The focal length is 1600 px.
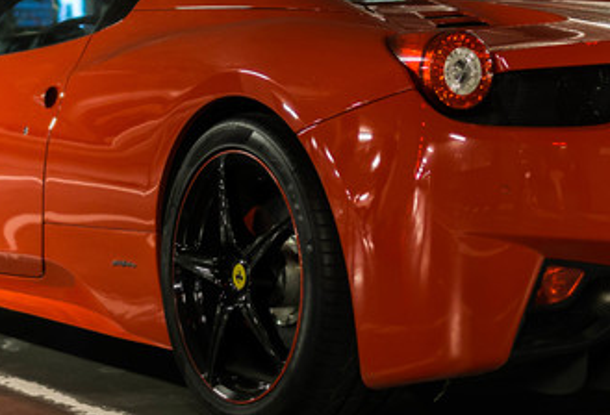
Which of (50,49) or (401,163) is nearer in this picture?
(401,163)

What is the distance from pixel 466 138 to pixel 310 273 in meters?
0.47

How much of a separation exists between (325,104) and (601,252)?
662 mm

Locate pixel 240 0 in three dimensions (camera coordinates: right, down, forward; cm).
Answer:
(-16, -51, 394)

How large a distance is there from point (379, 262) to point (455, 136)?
0.31 m

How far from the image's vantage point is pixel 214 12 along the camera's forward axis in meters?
3.98

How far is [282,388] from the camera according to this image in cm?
357

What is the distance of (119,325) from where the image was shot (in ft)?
13.7

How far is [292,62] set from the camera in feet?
11.6

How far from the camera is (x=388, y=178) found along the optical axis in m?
3.28

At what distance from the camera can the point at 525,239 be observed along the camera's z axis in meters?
3.27

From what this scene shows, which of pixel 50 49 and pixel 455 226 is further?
pixel 50 49

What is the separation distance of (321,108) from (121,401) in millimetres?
1147

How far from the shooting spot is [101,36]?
169 inches

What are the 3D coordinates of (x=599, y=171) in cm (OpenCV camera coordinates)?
(61, -7, 330)

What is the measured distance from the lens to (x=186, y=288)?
153 inches

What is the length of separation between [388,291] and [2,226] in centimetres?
163

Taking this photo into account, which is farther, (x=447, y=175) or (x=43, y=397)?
(x=43, y=397)

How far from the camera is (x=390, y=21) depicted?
3.51m

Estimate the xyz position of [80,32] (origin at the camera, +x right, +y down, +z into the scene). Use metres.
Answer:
(-0.62, -0.49, 4.45)

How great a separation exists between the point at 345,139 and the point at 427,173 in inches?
8.4
